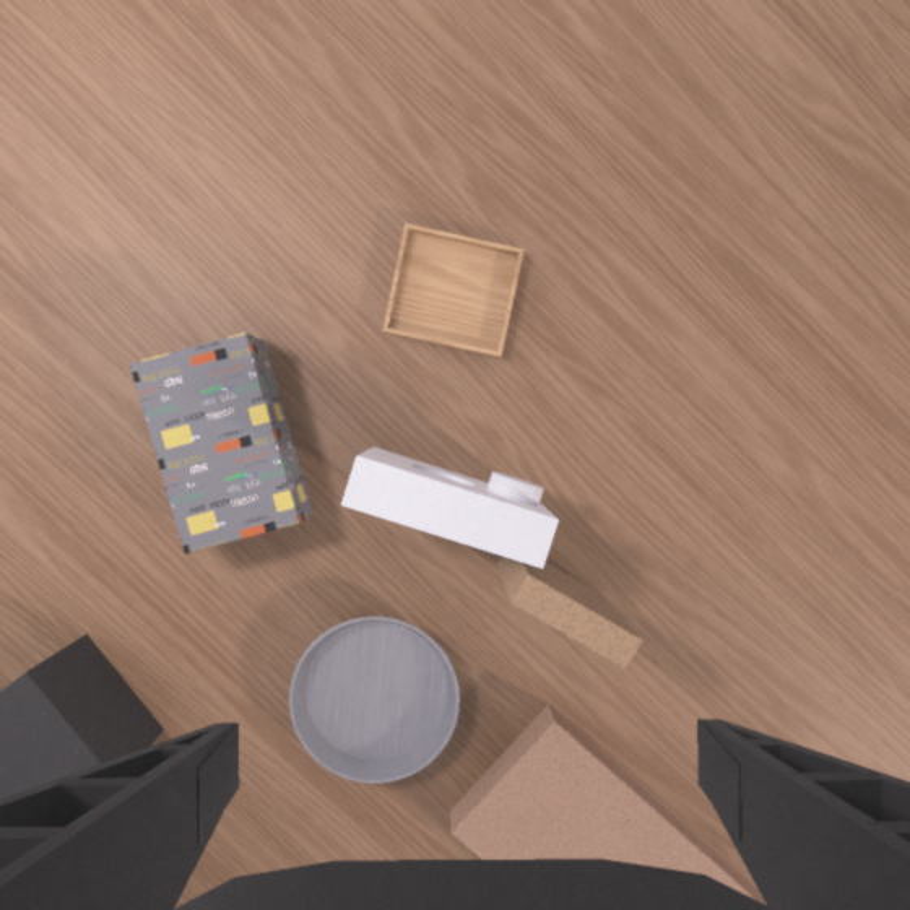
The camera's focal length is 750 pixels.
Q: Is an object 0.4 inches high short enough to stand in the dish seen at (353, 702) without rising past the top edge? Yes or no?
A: yes
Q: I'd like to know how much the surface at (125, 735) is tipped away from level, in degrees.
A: ~90°
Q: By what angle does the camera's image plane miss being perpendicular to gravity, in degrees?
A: ~4°
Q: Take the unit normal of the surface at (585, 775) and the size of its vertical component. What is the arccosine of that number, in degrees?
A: ~0°
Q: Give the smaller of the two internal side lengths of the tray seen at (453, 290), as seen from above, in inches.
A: ~3.0 inches
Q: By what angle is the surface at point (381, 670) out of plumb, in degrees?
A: ~90°
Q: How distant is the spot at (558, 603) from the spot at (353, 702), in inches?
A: ~8.3 inches
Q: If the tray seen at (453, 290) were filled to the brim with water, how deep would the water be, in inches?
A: ~0.4 inches
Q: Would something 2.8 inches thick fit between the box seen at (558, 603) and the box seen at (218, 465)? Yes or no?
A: yes
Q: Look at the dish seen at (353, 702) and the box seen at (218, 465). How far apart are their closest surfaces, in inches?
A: ~3.3 inches
